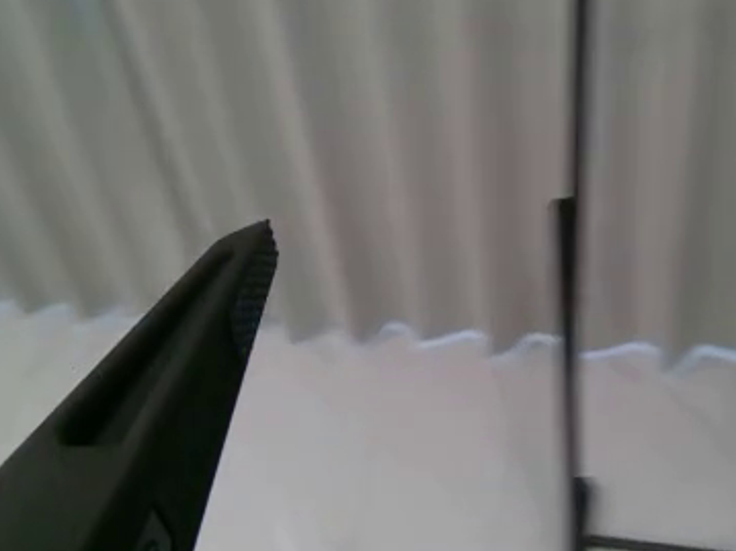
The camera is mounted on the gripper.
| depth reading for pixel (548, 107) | 1.29 m |
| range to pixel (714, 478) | 1.21 m |
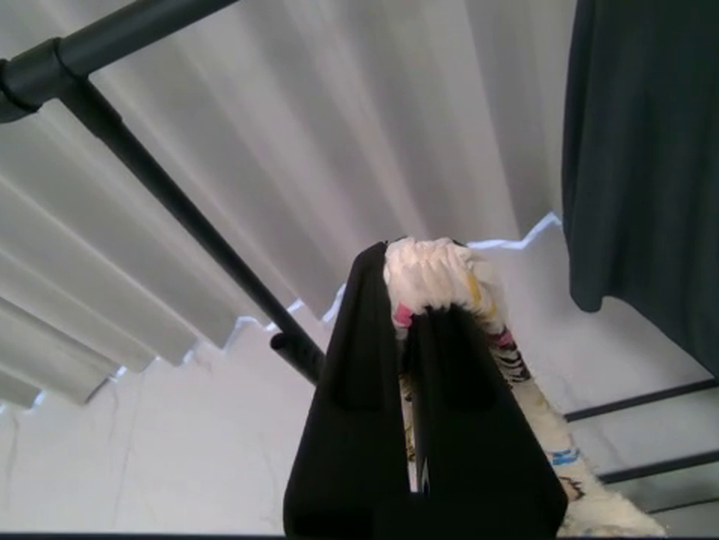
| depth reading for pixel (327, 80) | 0.99 m |
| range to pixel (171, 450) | 1.44 m |
